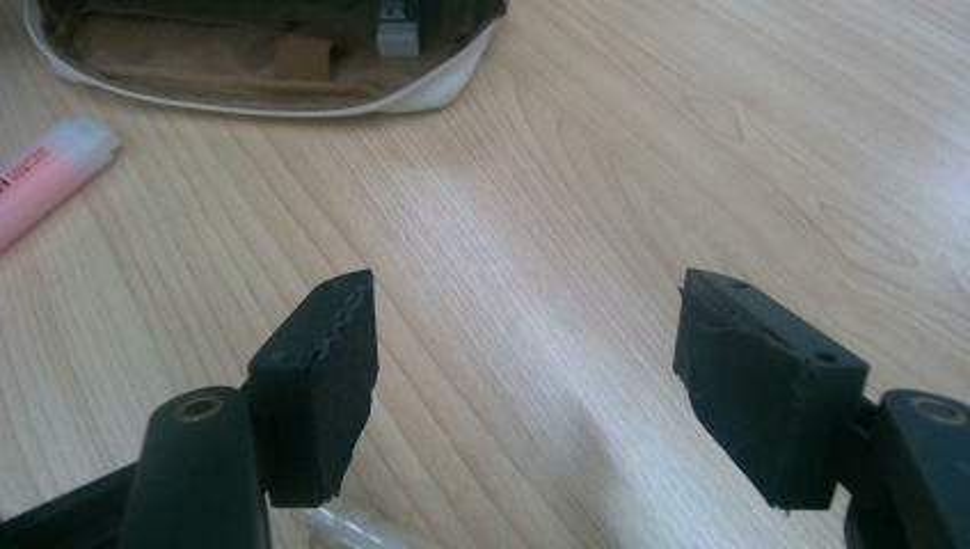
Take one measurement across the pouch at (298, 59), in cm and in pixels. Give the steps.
True span ≈ 19.5 cm
Edges: (46, 59), (479, 59)
Apparent span = 479 − 46 = 433 px
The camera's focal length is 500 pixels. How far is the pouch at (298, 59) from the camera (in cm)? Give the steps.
Depth = focal length × true span ÷ apparent span = 500 × 19.5 ÷ 433 = 22.5 cm
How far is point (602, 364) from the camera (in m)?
0.162
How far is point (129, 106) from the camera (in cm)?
22.7
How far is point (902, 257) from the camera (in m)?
0.174
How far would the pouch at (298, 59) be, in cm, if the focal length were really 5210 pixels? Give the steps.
Depth = focal length × true span ÷ apparent span = 5210 × 19.5 ÷ 433 = 234.6 cm
